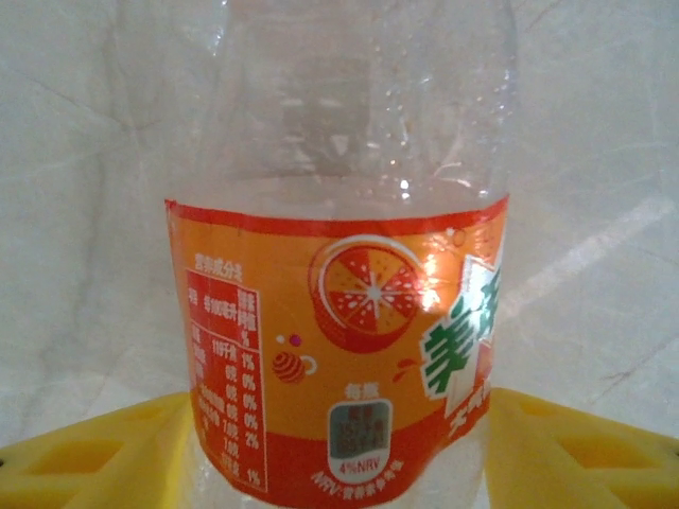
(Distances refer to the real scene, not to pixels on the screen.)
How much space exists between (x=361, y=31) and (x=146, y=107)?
0.051 meters

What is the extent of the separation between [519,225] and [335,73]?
0.058 meters

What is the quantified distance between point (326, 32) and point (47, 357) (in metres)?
0.114

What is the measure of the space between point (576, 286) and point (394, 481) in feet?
0.248

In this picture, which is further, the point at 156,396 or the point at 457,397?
the point at 156,396

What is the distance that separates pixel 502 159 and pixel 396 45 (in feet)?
0.118

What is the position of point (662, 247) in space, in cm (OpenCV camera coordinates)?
(8.4, -0.2, 10.6)

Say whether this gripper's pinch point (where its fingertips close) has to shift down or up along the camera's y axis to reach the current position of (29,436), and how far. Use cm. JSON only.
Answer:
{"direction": "down", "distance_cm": 2.0}

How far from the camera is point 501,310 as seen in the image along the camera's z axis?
111 mm

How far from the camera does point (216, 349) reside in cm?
6.3

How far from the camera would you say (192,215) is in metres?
0.061

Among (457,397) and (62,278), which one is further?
(62,278)

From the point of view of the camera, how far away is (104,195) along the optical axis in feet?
0.332

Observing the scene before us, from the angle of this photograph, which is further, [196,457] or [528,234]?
[528,234]

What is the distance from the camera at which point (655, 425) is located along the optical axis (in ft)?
0.406

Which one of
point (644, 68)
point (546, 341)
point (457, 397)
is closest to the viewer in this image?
point (457, 397)

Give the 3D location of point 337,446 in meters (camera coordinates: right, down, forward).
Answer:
(0.001, 0.028, 0.061)

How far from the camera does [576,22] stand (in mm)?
89

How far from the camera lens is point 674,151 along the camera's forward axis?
98 mm

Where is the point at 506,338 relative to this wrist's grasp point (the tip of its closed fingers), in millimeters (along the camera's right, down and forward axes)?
(47, -12, 21)

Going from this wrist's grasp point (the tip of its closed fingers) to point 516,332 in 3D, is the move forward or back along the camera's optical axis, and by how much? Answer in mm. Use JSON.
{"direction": "forward", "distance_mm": 21}

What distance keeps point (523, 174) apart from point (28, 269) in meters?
0.128

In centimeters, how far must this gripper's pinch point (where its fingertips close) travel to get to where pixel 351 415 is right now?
3.5

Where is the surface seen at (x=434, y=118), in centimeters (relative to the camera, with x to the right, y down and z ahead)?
(2.3, -3.1, 9.4)

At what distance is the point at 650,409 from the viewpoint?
0.400 feet

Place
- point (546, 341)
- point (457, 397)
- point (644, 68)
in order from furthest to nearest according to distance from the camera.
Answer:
point (546, 341), point (644, 68), point (457, 397)

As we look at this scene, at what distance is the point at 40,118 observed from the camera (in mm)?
95
